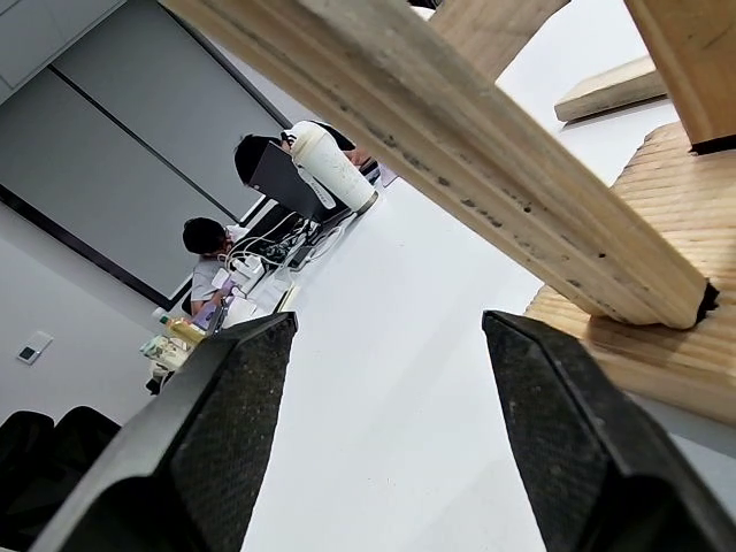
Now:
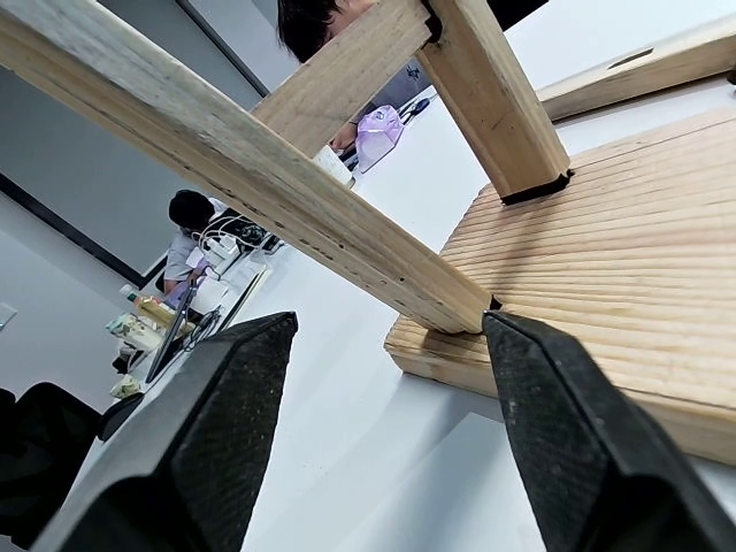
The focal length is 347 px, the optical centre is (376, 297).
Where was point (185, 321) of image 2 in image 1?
hidden
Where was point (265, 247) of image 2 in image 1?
[290, 265]
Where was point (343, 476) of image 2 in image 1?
[412, 489]
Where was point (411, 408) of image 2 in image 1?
[478, 417]
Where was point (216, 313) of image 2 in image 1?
hidden
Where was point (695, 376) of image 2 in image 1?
out of view
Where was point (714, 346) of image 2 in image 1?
out of view
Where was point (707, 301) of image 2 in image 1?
out of view
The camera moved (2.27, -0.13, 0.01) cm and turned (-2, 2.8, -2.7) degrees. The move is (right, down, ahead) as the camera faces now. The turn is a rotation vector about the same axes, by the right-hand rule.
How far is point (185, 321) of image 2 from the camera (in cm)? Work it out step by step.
Match in image 1: hidden, so can't triangulate
Estimated depth ≈ 77.0 cm
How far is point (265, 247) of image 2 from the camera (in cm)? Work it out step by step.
Match in image 1: (290, 265)
Lens distortion: small
With the camera's turn undone = (290, 265) rotated by (2, -2.8, 2.7) degrees = (273, 248)
Disparity in x = 273 − 265 = 8 px, too small to triangulate
Estimated depth ≈ 90.0 cm
